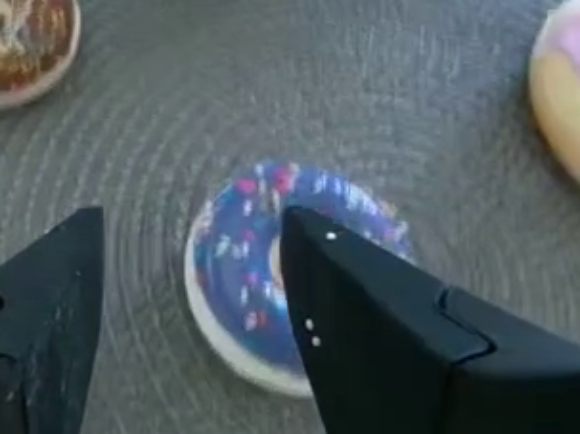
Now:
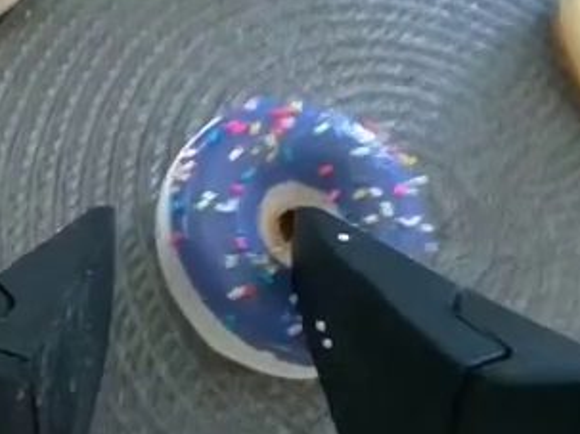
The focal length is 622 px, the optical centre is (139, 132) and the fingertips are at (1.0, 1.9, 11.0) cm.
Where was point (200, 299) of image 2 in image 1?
[222, 331]
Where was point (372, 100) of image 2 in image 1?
[368, 159]
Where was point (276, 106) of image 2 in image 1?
[279, 167]
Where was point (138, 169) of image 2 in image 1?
[167, 223]
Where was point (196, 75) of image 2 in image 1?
[214, 139]
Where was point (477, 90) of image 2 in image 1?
[459, 149]
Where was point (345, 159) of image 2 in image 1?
[341, 211]
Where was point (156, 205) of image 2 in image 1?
[183, 254]
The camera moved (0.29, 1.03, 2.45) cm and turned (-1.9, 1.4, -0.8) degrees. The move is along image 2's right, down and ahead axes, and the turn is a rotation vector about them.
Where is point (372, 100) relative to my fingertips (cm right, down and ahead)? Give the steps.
Same point in image 1: (368, 159)
Lens distortion: small
Corrected for the turn = (368, 159) rotated by (1.9, -1.4, 0.8) degrees = (350, 141)
Parallax in y = 141 − 100 = 41 px
Pixels from centre = 141 − 132 = 9 px
Depth = (focal length × move down − pixels from centre × move ahead) ÷ parallax = (622 × 1.03 − 9 × 2.45) ÷ 41 = (640.66 − 22.05) ÷ 41 = 618.61 ÷ 41 = 15.1 cm
Right of the camera = (x − centre x) × depth ÷ focal length = (372 − 139) × 15.1 ÷ 622 = 5.7 cm
Down from the camera = (y − centre y) × depth ÷ focal length = (100 − 132) × 15.1 ÷ 622 = -0.8 cm
Offset = (right, down, depth) − fingertips = (5.7, -0.8, 15.1) − (1.0, 1.9, 11.0) = (4.7, -2.7, 4.1) cm
Between the fingers? no
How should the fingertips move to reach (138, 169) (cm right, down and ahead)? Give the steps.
Same point in image 1: (167, 223)
Lens distortion: small
Corrected for the turn = (167, 223) rotated by (1.9, -1.4, 0.8) degrees = (151, 202)
Parallax in y = 202 − 169 = 33 px
Pixels from centre = 202 − 132 = 70 px
Depth = (focal length × move down − pixels from centre × move ahead) ÷ parallax = (622 × 1.03 − 70 × 2.45) ÷ 33 = (640.66 − 171.5) ÷ 33 = 469.16 ÷ 33 = 14.2 cm
Right of the camera = (x − centre x) × depth ÷ focal length = (138 − 139) × 14.2 ÷ 622 = 0.0 cm
Down from the camera = (y − centre y) × depth ÷ focal length = (169 − 132) × 14.2 ÷ 622 = 0.8 cm
Offset = (right, down, depth) − fingertips = (0.0, 0.8, 14.2) − (1.0, 1.9, 11.0) = (-1.0, -1.1, 3.2) cm
Between the fingers? no
